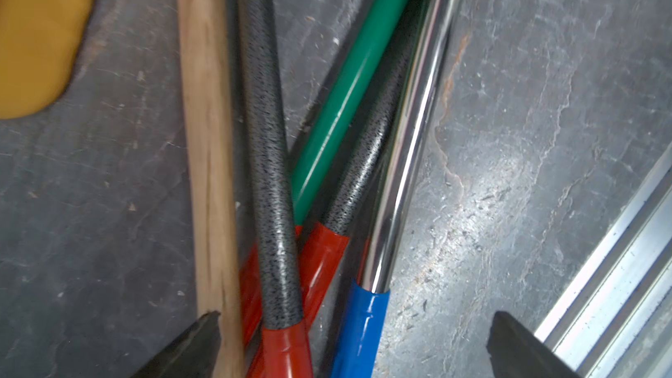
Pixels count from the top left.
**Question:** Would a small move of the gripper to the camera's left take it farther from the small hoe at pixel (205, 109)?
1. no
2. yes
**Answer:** 1.

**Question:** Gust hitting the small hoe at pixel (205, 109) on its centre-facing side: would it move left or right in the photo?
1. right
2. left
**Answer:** 2.

